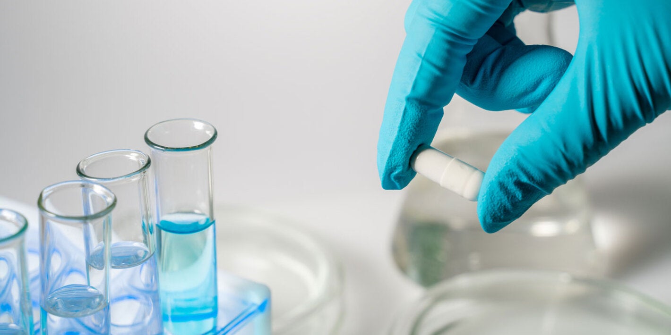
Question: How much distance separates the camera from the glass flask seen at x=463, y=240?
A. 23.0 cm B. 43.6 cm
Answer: B

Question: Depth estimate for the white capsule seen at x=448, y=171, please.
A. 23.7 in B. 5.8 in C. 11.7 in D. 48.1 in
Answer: C

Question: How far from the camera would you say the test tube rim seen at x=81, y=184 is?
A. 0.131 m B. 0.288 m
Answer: B

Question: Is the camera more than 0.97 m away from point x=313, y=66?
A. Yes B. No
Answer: B

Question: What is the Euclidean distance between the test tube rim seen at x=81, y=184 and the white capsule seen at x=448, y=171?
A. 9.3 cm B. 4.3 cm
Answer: A

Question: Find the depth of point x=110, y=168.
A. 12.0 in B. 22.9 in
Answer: A

